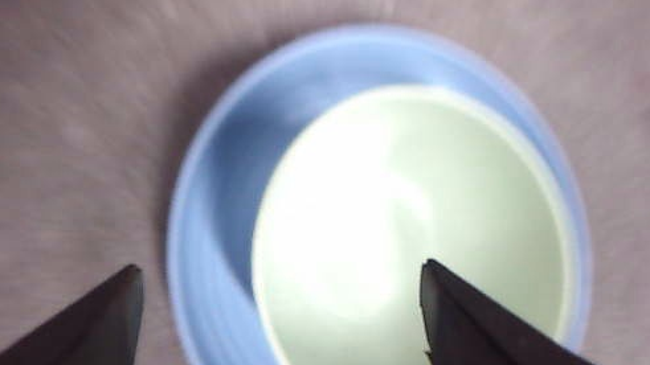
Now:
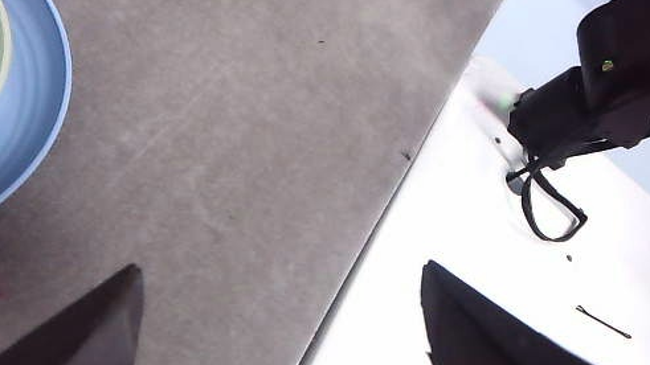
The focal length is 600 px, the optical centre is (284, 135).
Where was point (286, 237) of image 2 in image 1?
out of view
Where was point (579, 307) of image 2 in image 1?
out of view
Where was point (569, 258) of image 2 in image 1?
out of view
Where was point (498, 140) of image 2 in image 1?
out of view
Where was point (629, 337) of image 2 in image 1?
out of view
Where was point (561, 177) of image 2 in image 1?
out of view
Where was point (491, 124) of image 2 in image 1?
out of view
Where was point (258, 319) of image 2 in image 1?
out of view
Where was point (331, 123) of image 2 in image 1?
out of view
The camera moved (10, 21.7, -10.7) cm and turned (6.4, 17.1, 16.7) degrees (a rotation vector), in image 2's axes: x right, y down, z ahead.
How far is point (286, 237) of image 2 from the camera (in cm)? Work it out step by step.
In image 1: out of view, so can't triangulate
Depth ≈ 36.6 cm
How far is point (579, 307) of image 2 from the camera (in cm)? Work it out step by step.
In image 1: out of view, so can't triangulate
Depth ≈ 45.5 cm
